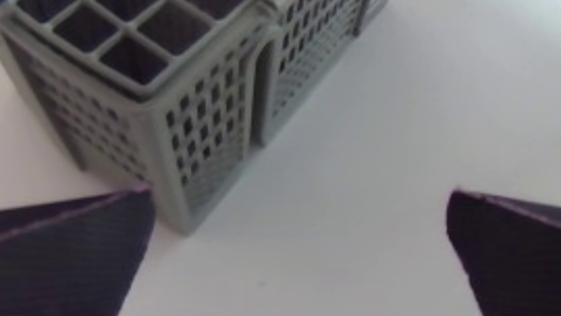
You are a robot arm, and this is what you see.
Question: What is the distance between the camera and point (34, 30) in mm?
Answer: 123 mm

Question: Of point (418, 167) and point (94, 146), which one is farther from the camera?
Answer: Point (418, 167)

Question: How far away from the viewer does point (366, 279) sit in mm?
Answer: 220 mm

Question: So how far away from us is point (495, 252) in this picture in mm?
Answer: 85 mm

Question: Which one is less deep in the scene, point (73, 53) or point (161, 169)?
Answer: Point (73, 53)

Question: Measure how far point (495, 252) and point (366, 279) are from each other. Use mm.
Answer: 141 mm

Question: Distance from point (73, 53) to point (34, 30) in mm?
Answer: 18 mm

